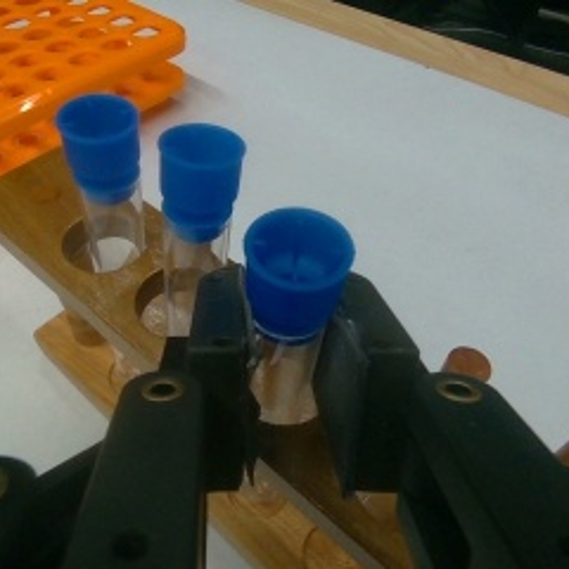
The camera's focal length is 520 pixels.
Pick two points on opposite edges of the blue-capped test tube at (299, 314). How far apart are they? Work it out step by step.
Physical size ≈ 3.7 cm
Endpoints: (299, 209), (299, 423)
Size in the image = 423 − 209 = 214 px
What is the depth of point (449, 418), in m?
0.06
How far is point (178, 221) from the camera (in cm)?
8.4
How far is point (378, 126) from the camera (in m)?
0.32
